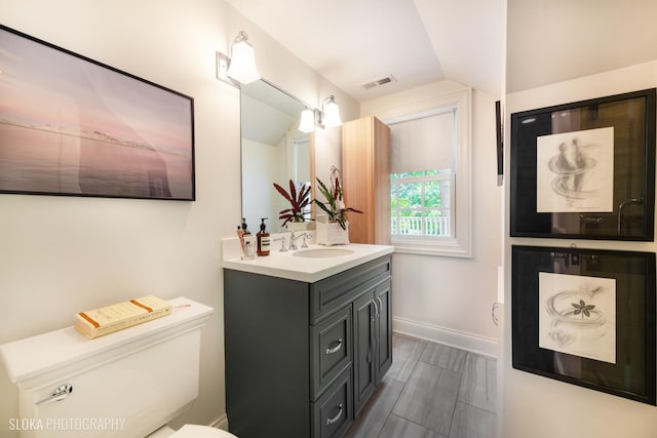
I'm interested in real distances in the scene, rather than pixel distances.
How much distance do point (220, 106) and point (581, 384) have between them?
1.95m

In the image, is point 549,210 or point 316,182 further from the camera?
point 316,182

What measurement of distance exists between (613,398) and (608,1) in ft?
4.40

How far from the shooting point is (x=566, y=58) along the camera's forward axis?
895 mm

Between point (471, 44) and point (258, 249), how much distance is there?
1.83m

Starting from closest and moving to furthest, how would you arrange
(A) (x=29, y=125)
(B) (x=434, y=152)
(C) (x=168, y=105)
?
(A) (x=29, y=125), (C) (x=168, y=105), (B) (x=434, y=152)

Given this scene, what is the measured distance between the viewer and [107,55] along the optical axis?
0.96 metres

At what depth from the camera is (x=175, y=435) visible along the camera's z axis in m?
0.85

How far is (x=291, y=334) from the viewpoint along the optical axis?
1.09m

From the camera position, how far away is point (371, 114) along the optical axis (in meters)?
2.67

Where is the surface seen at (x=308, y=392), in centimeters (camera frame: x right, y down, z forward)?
(-8, 73, 105)

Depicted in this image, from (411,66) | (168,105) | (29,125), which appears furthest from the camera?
(411,66)

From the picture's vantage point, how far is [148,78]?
1077 millimetres

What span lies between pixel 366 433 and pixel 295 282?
1.03 m

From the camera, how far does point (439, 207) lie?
2406 mm

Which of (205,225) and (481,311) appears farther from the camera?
(481,311)

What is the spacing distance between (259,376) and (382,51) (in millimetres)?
2218

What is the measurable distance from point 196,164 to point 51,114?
495mm

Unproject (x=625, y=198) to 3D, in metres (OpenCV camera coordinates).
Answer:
(0.96, -0.07, 0.80)

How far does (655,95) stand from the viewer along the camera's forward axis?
0.77 m

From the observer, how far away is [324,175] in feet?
7.09

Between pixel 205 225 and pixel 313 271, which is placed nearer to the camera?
pixel 313 271

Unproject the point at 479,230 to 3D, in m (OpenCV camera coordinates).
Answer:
(1.31, 0.10, 2.16)
